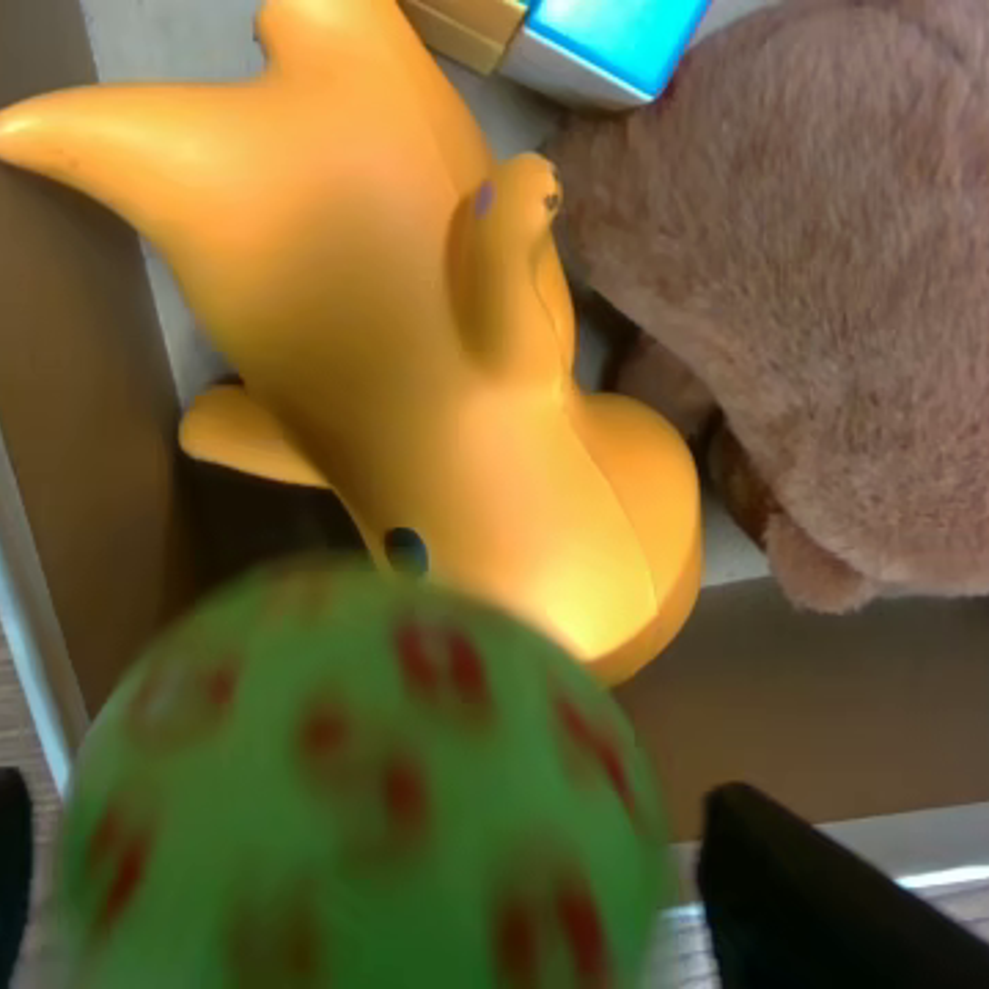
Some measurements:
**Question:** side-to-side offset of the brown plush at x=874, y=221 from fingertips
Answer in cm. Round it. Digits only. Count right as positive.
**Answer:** +7

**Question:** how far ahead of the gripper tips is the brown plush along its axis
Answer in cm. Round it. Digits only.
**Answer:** 5

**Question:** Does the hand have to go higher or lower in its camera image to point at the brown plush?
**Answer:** up

